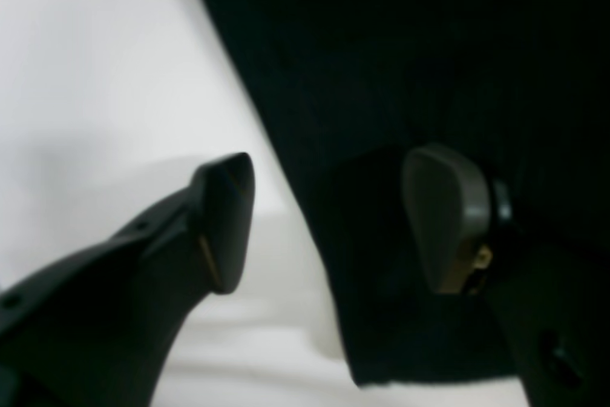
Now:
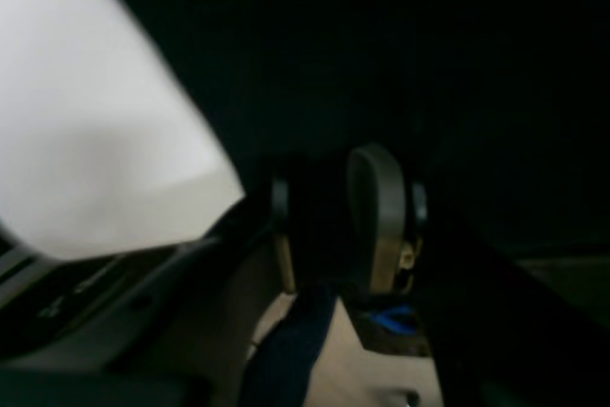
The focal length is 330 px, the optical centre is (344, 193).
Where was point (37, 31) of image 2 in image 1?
[204, 333]
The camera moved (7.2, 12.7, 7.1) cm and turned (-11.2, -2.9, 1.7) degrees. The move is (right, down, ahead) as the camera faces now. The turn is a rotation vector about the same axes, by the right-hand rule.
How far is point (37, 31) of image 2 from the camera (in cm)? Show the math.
In image 1: (204, 333)
Lens distortion: too large to triangulate
Estimated depth ~ 15.6 cm
